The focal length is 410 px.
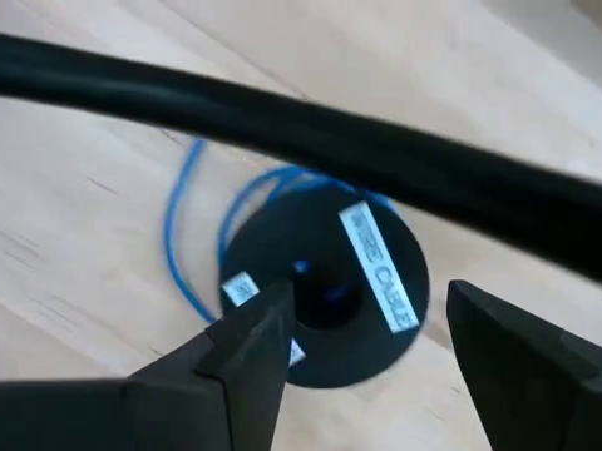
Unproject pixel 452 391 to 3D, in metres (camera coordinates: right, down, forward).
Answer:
(0.062, 0.068, 0.161)

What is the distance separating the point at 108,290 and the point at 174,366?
119mm

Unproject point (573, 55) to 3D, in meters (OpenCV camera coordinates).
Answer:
(0.096, -0.060, 0.135)

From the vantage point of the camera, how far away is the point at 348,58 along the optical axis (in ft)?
0.470

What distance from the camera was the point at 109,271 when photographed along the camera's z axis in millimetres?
166

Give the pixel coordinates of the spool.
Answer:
[334,301]

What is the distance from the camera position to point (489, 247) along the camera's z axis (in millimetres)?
149

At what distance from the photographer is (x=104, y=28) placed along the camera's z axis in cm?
15.0

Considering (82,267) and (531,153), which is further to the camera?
(82,267)

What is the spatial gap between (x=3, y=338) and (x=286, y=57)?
0.162 meters

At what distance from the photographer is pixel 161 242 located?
16.2 cm

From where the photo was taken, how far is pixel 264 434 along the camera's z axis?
3.15 inches

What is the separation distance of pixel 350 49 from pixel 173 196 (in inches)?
3.34

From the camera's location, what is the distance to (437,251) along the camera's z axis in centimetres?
15.2

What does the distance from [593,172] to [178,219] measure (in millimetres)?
157

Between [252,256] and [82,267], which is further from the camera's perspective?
[82,267]

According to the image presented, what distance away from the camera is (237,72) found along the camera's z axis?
0.486ft
